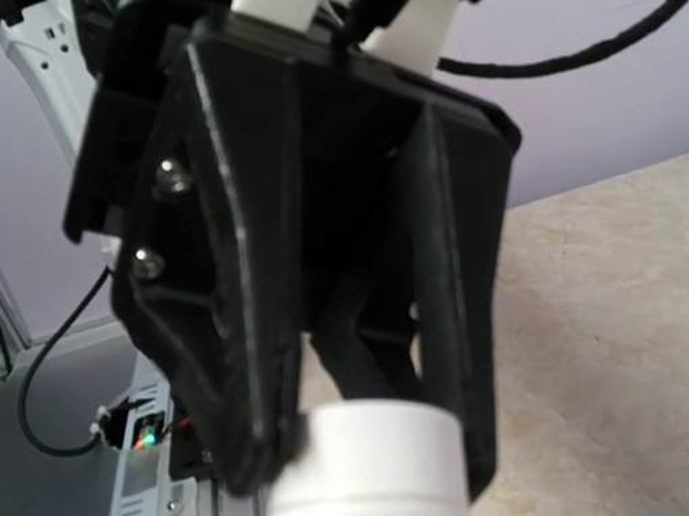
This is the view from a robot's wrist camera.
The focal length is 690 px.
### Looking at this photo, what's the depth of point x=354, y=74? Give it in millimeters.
Approx. 136 mm.

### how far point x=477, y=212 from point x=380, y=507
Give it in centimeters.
Approx. 6 cm.

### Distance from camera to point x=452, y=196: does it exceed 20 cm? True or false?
False.

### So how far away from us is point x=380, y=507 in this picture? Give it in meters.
Approx. 0.08 m.

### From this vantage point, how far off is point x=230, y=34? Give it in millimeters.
Approx. 127 mm.

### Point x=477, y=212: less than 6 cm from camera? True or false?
False.

